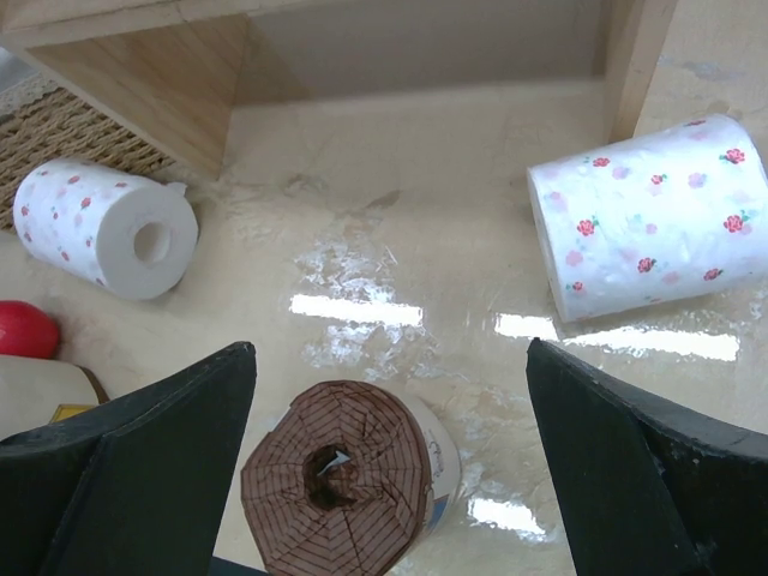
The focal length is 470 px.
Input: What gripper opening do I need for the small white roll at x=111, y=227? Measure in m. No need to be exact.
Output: 0.10m
